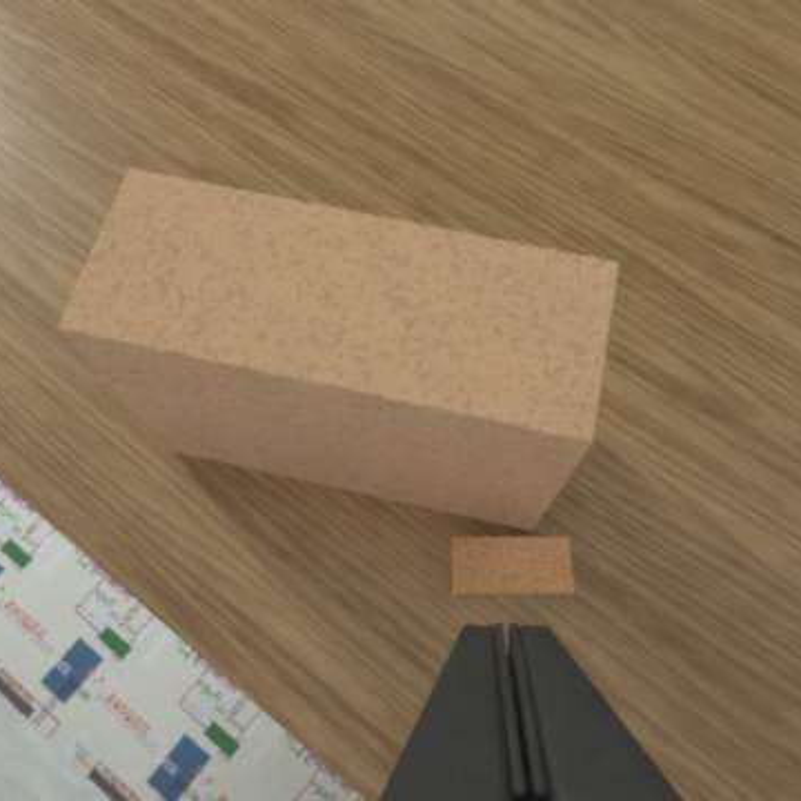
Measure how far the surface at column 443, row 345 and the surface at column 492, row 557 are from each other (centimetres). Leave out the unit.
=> 18.4
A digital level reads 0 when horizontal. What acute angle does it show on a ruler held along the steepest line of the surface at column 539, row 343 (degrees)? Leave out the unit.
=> 0
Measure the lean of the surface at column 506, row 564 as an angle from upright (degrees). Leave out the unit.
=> 90
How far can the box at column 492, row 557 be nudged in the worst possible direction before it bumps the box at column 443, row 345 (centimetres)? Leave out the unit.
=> 0.6
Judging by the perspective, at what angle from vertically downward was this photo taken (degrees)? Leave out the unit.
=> 22
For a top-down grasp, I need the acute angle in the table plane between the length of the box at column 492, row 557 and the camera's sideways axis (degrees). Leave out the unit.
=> 0
